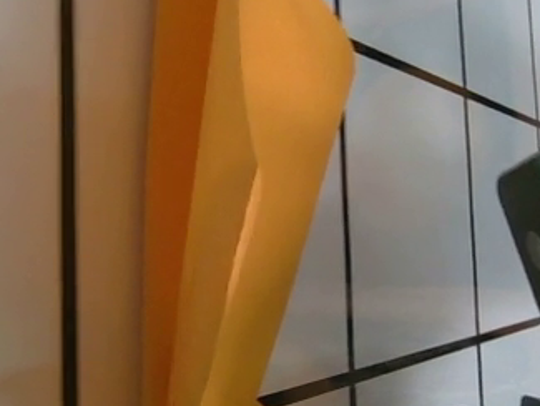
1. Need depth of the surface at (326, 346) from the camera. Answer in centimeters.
18.5 centimeters
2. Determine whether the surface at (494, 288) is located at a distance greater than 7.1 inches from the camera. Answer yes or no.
yes
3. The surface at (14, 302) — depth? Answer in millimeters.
108 millimeters
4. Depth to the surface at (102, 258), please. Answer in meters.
0.124 meters
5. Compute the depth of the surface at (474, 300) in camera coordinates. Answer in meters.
0.275 meters
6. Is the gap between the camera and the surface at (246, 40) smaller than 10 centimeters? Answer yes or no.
no
